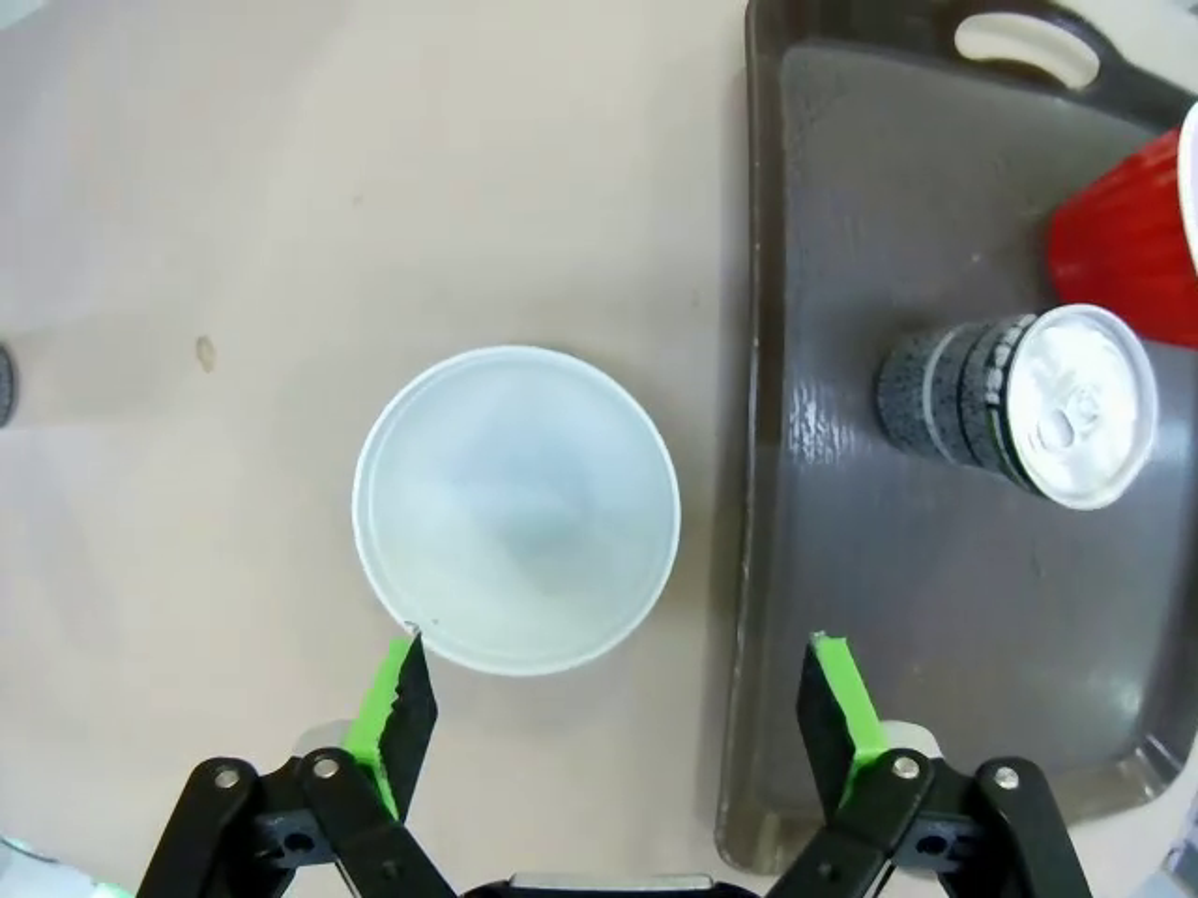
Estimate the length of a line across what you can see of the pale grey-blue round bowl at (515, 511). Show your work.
Real size ≈ 11.4 cm
Edge pixels: (352, 511), (680, 511)
Size in pixels = 680 − 352 = 328 px
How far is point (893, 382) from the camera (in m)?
0.233
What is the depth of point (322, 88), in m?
0.249
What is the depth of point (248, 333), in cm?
26.4
